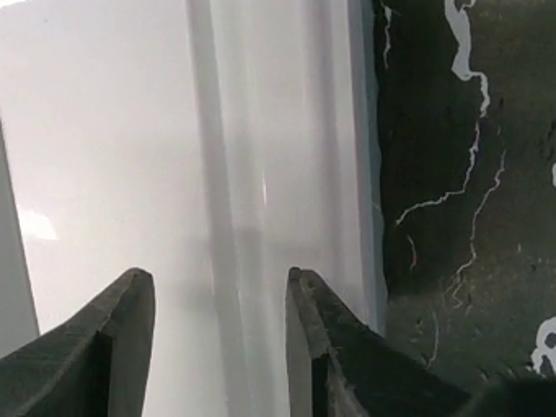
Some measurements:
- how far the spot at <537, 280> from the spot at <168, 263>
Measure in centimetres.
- 18.7 cm
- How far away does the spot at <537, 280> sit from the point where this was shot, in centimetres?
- 30.4 cm
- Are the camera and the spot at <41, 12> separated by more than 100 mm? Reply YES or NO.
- YES
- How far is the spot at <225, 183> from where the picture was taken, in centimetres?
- 16.9 cm
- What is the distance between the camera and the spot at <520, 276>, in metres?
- 0.306 m
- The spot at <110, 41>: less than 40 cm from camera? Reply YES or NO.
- YES
